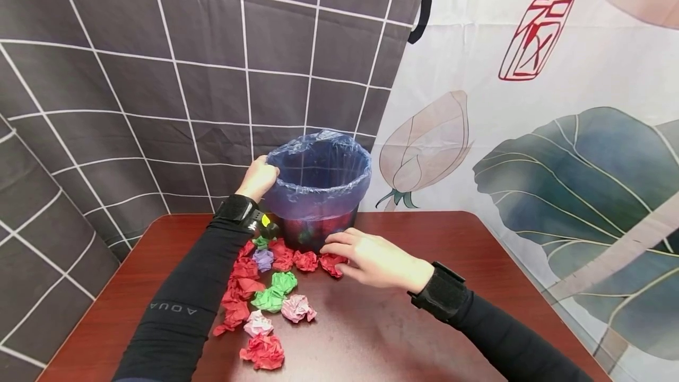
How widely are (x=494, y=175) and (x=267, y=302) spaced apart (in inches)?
27.73

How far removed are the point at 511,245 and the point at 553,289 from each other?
5.79 inches

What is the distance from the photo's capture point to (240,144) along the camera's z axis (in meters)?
0.59

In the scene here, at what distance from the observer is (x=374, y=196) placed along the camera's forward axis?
2.524 feet

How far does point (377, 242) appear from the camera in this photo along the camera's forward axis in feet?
1.31

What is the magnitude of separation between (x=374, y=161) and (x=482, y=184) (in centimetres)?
35.6

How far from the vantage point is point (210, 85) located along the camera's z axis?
19.23 inches

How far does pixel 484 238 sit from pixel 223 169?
0.76 meters

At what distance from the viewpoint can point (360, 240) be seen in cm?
39.8

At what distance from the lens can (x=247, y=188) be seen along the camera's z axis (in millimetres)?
422

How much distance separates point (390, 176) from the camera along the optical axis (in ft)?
2.36

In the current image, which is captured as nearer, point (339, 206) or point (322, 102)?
point (339, 206)

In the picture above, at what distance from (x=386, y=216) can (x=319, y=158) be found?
0.32m

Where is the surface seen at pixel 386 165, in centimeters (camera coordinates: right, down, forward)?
(14.0, -8.0, 69.4)

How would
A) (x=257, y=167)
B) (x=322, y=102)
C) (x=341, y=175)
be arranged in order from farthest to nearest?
(x=341, y=175) → (x=322, y=102) → (x=257, y=167)

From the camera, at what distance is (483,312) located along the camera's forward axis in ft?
1.10

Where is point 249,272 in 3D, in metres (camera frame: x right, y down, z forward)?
(-0.192, 0.201, 0.552)

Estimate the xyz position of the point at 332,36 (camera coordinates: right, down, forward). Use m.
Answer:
(-0.006, -0.327, 0.473)

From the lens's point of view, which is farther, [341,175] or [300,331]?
[341,175]

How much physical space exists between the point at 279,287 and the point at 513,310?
51.2 centimetres

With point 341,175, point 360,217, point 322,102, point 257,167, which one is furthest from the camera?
point 360,217

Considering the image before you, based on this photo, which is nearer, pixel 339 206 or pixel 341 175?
pixel 339 206

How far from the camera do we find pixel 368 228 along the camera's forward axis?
2.472ft
